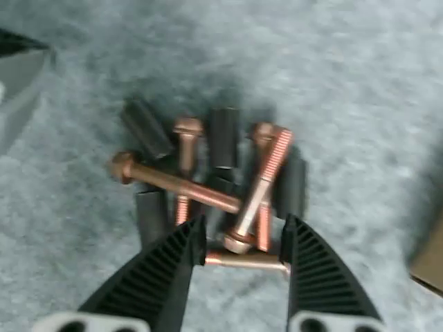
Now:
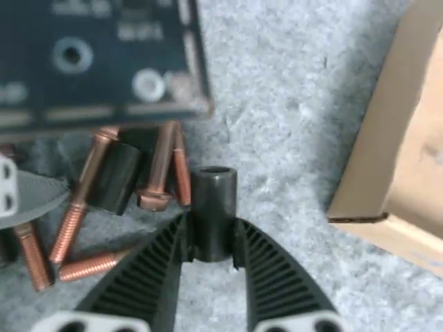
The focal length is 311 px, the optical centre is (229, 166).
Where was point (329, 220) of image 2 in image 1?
[411, 277]
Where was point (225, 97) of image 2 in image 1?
[327, 146]
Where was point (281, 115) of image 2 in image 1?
[378, 169]
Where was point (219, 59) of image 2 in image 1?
[324, 107]
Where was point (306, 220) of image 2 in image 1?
[390, 272]
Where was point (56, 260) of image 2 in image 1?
hidden
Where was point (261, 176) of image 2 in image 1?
[352, 227]
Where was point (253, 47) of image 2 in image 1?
[360, 96]
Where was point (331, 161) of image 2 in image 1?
[422, 219]
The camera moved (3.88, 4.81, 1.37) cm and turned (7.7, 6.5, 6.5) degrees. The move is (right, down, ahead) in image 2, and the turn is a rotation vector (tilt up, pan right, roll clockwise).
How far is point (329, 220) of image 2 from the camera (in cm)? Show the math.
Match in image 1: (411, 277)
Lens distortion: small
Without the rotation = (411, 277) rotated by (-7.7, -6.5, -6.5) degrees = (388, 298)
Parallax in y = 298 - 220 = 78 px
Pixels from centre = 298 - 166 = 132 px
Depth = (focal length * move down - pixels from centre * move ahead) / parallax = (311 * 4.81 - 132 * 1.37) / 78 = (1495.91 - 180.84) / 78 = 1315.07 / 78 = 16.9 cm
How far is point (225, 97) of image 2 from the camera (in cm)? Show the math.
Match in image 1: (327, 146)
Lens distortion: small
Without the rotation = (327, 146) rotated by (-7.7, -6.5, -6.5) degrees = (289, 179)
Parallax in y = 179 - 97 = 82 px
Pixels from centre = 179 - 166 = 13 px
Depth = (focal length * move down - pixels from centre * move ahead) / parallax = (311 * 4.81 - 13 * 1.37) / 82 = (1495.91 - 17.81) / 82 = 1478.1 / 82 = 18.0 cm
